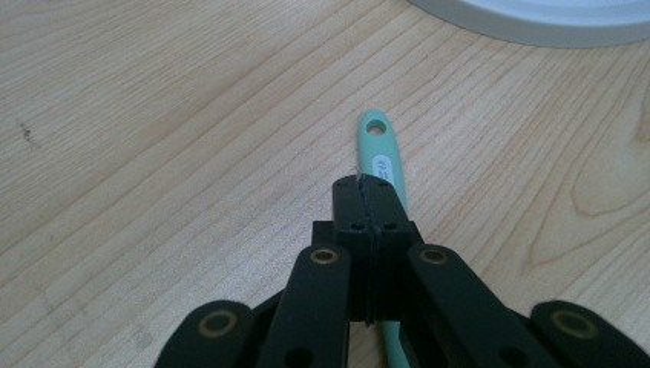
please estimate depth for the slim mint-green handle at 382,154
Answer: 12.3 centimetres.
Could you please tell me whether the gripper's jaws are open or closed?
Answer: The gripper's jaws appear to be closed.
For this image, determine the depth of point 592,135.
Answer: 13.2 centimetres.
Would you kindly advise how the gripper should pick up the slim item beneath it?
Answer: Open the jaws and grip across its narrow width.
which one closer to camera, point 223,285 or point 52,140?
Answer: Point 223,285.
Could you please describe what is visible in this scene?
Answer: A black gripper is positioned above a light wood-grain surface, partly covering a slim mint-green handle with a hole near its end. The curved edge of a pale, whitish object is visible in the top right corner.
